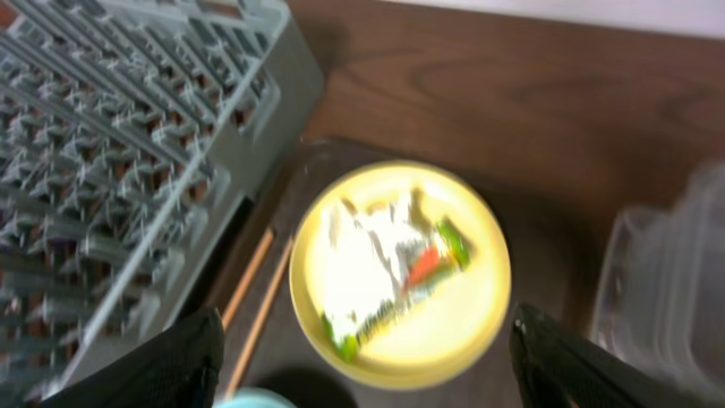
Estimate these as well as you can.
Query: Is the yellow-green plate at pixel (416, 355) less than 50 centimeters away from the gripper tips or not? (yes/no)
Result: yes
Query: From what the wrist cam shows, up or down to be dead-on the dish rack at pixel (162, 90)? Answer in a sentence.
Result: It's up.
Query: Which side would I find the dish rack at pixel (162, 90) on relative to my fingers, left or right? Tell me briefly.
Result: Easy: left.
Query: left or right to line up w/ the chopstick at pixel (261, 319)? Tell me briefly.
Result: Left, that's it.
